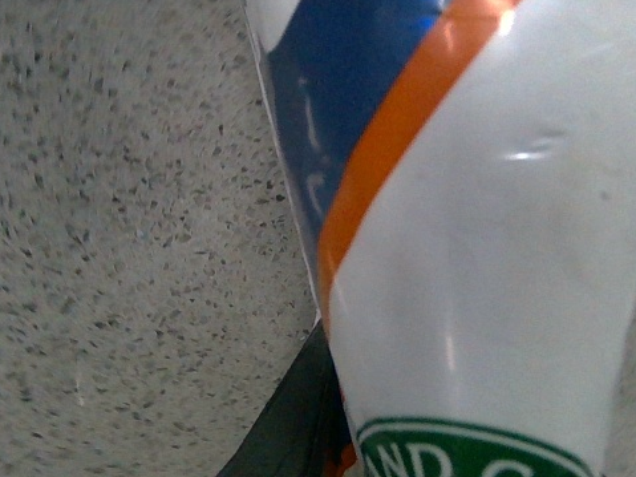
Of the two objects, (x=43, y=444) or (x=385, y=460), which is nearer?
(x=385, y=460)

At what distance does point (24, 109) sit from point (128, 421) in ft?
0.278

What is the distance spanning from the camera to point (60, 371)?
0.444ft

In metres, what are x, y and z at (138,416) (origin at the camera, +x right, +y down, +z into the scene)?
(-0.049, 0.049, 0.148)

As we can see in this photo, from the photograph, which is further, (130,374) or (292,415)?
(130,374)

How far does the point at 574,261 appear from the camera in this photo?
5.6cm

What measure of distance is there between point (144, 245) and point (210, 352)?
0.038 m

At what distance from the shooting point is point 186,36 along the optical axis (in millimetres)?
137

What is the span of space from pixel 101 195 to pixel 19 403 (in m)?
0.054

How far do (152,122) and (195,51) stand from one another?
0.023 m

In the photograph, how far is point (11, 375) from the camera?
0.130 meters

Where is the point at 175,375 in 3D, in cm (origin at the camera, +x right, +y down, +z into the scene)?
(-4.0, 3.9, 15.2)

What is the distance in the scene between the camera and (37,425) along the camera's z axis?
134 millimetres

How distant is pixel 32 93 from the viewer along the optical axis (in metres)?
0.121

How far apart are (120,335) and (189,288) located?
0.022 metres

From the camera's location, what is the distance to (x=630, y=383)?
0.302 metres

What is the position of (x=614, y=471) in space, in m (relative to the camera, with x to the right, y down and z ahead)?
(0.173, 0.136, 0.309)

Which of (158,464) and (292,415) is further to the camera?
(158,464)

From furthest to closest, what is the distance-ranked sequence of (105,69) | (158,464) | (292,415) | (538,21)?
(158,464)
(105,69)
(292,415)
(538,21)

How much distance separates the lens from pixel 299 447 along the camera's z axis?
67mm

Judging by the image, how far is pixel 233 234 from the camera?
15.6 centimetres

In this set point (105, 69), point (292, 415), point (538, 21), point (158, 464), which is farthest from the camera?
point (158, 464)

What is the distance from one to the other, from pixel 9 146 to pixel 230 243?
61 mm
